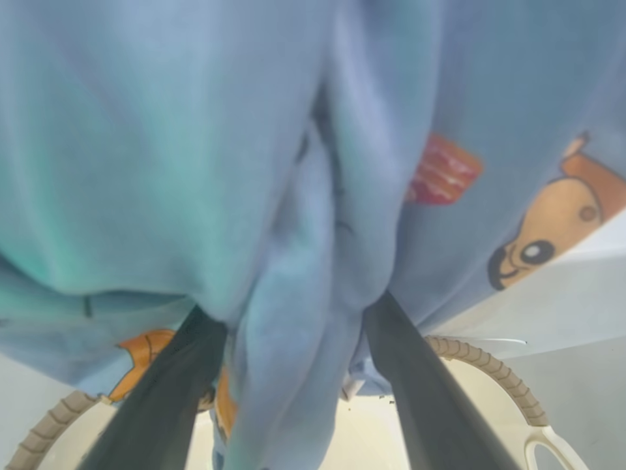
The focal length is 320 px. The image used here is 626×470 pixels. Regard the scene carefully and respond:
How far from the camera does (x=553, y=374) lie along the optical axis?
375 millimetres

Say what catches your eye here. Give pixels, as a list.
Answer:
- clothes [149, 162]

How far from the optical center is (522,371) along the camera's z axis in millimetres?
358

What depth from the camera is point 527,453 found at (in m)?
0.194

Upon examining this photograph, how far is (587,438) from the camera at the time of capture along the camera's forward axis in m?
0.349

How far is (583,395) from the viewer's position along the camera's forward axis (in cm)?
37.4

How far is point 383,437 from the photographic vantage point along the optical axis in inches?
11.47

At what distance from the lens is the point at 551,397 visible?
36.0 cm

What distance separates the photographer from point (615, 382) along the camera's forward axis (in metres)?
0.396
